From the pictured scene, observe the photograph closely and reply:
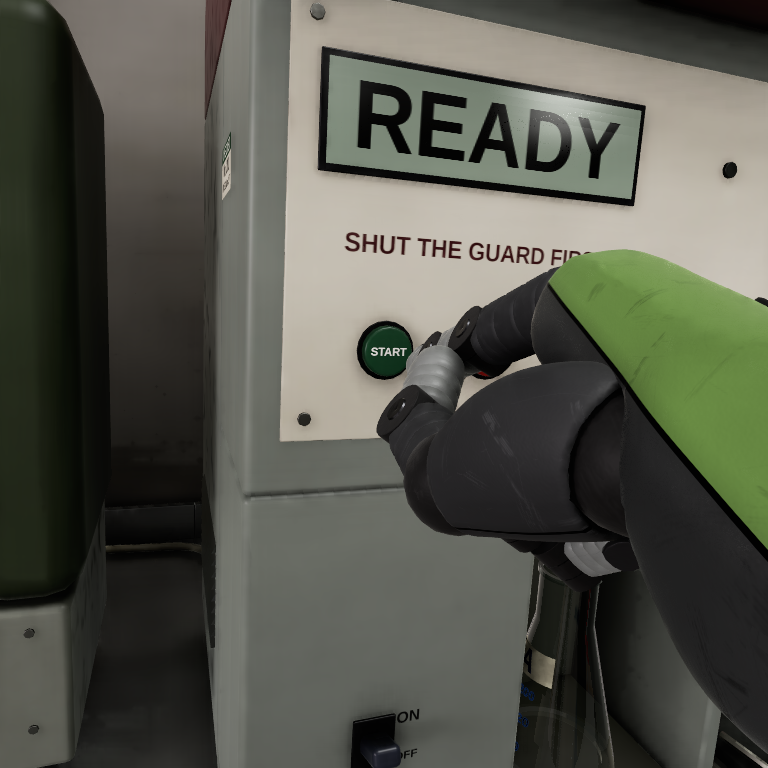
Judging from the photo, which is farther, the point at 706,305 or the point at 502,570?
the point at 502,570

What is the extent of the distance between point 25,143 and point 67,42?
63 millimetres

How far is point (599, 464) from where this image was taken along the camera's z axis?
84mm

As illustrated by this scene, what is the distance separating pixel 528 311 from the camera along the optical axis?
5.74 inches

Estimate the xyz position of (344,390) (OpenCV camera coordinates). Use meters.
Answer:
(-0.017, 0.003, 0.262)

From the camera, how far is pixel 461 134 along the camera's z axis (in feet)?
0.843

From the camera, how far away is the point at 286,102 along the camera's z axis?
0.771 feet

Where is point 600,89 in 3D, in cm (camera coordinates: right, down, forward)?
(9.9, -13.5, 27.7)

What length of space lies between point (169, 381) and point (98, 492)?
0.374 metres

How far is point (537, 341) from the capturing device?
122mm

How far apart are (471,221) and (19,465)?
0.931 feet

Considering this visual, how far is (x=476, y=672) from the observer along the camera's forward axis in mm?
313

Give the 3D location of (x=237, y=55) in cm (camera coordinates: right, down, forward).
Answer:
(-6.6, -14.7, 27.1)

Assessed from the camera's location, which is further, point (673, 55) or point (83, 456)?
point (83, 456)

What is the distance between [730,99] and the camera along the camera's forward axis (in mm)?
301

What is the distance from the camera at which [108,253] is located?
75.3cm

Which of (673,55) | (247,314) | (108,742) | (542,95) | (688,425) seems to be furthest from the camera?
(108,742)

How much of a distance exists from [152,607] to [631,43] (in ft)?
2.186

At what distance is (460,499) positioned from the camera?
0.109 metres

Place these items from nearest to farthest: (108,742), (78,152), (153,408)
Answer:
1. (78,152)
2. (108,742)
3. (153,408)

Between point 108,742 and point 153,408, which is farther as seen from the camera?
point 153,408

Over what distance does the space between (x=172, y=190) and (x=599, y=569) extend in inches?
29.89

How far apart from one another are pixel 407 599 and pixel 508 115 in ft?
0.743
